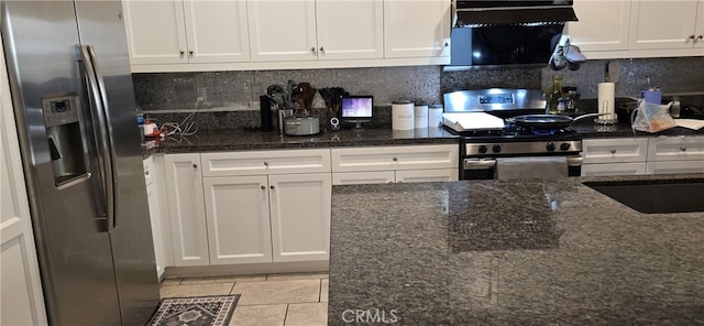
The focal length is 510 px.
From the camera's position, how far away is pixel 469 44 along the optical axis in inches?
129

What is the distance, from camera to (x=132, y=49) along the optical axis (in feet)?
10.2

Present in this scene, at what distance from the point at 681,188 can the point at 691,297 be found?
3.12ft

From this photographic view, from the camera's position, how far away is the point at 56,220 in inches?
71.9

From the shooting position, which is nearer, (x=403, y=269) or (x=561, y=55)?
(x=403, y=269)

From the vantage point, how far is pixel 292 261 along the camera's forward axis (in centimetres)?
318

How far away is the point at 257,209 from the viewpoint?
307cm

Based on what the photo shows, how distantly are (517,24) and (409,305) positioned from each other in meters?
2.62

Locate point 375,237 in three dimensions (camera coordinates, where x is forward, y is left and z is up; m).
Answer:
(1.26, -0.06, -0.19)

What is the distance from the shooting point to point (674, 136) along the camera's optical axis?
302cm

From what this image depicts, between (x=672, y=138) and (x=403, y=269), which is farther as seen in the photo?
(x=672, y=138)

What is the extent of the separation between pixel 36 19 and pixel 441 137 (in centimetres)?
208

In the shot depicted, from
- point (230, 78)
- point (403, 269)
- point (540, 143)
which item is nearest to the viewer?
point (403, 269)

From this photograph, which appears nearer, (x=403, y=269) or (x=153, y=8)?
(x=403, y=269)

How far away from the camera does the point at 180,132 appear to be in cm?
349

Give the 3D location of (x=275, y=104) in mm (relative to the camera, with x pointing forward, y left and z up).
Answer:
(3432, 519, 400)

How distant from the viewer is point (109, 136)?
2.08m

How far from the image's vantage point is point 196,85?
3.54m

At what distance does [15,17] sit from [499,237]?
1.69 meters

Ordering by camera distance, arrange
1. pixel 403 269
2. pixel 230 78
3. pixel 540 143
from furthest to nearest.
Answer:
pixel 230 78 → pixel 540 143 → pixel 403 269

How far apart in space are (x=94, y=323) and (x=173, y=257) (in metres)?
1.07

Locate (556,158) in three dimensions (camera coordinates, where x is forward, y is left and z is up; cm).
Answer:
(294, -119, 3)

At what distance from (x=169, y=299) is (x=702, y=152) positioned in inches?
130
